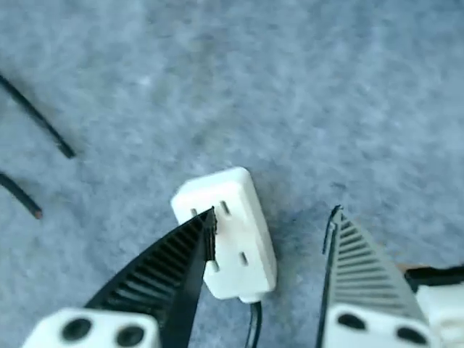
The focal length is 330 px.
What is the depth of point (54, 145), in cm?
14.5
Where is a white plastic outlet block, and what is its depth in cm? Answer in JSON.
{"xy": [235, 225], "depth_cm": 12.6}
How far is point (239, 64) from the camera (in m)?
0.120
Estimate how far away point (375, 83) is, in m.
0.115
